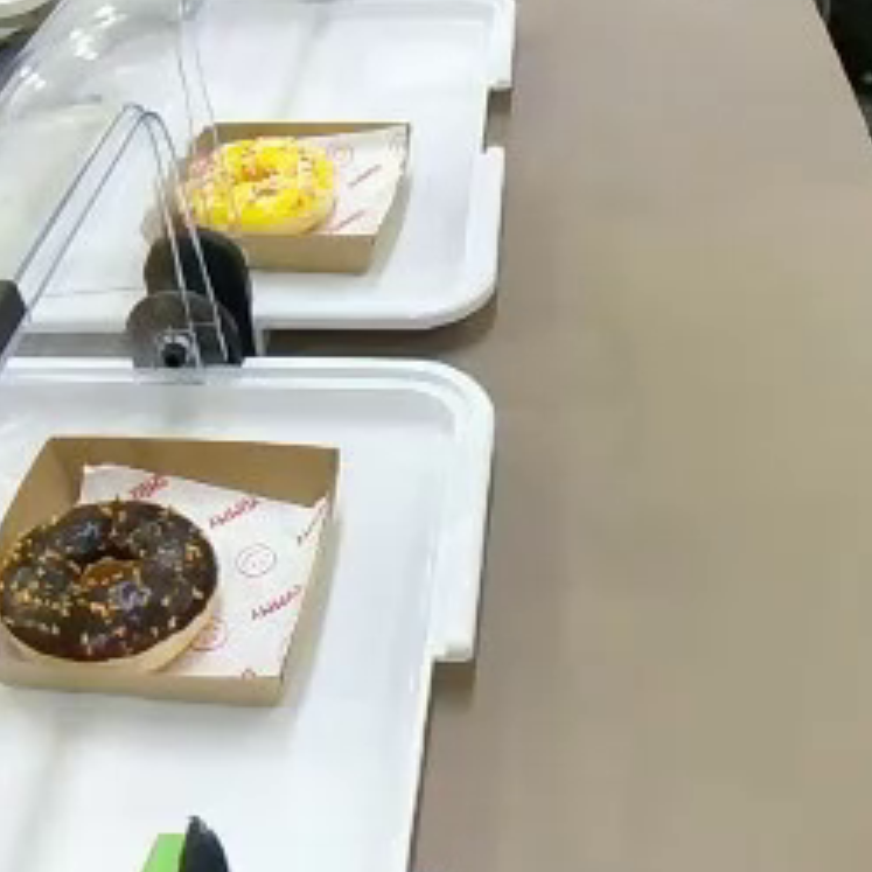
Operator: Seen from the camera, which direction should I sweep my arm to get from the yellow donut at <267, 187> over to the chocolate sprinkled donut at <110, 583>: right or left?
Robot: left
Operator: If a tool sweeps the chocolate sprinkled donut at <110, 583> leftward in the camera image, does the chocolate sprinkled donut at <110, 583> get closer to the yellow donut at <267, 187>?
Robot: no
